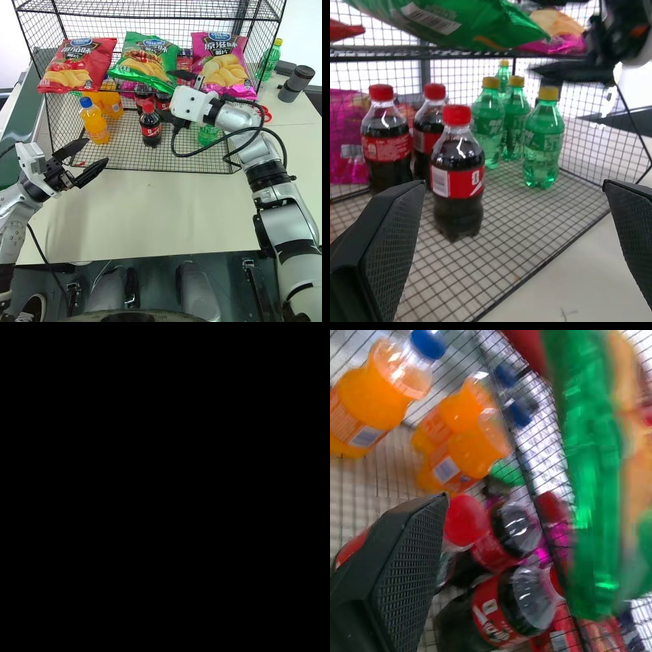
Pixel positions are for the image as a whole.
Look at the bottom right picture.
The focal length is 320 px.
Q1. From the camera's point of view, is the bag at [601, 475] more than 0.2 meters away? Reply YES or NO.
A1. NO.

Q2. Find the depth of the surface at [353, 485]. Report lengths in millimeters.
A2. Roughly 346 millimeters.

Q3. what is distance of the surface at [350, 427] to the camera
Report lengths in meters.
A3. Roughly 0.30 meters.

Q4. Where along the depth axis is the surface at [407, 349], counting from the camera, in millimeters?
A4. Roughly 273 millimeters.

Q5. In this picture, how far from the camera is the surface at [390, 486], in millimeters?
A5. Roughly 383 millimeters.

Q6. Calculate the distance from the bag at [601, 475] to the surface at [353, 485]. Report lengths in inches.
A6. Roughly 12 inches.

